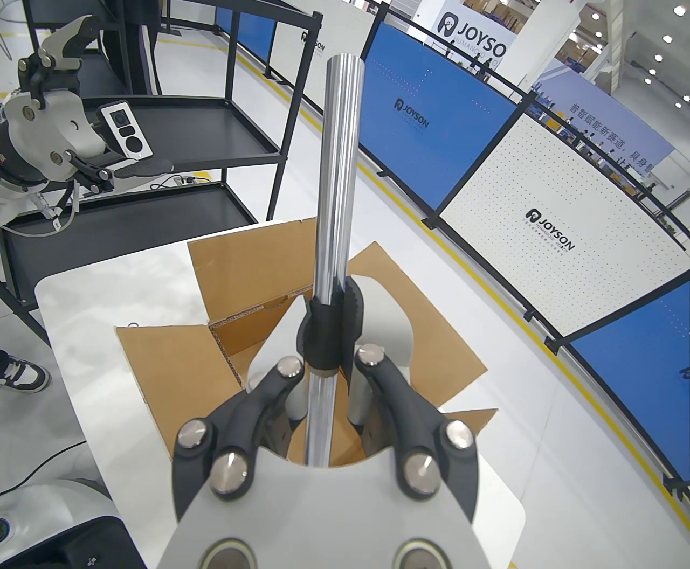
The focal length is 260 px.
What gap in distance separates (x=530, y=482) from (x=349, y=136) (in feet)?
6.15

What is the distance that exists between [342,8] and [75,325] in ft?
9.80

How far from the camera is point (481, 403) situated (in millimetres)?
1440

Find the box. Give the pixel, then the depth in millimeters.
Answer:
(160, 351), 289 millimeters

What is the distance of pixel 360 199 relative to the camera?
84.17 inches

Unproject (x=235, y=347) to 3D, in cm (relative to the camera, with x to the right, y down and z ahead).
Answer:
(-18.5, 11.4, 48.1)

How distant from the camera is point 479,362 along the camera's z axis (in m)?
0.42

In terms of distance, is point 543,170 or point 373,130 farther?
point 373,130

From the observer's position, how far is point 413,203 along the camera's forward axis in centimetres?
242.6

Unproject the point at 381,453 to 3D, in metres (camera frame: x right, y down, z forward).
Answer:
(0.011, 0.040, 0.062)

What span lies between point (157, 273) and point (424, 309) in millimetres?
546

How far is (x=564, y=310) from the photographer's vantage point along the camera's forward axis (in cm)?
188.4

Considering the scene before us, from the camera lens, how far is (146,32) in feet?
3.47

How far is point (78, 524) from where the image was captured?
497 millimetres

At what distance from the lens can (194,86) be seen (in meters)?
2.16

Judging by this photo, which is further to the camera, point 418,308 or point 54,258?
point 54,258

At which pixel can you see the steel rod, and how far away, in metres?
[338, 162], 0.107 metres

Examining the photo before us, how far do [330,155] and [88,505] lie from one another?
863 mm

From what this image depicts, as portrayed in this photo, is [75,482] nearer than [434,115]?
Yes
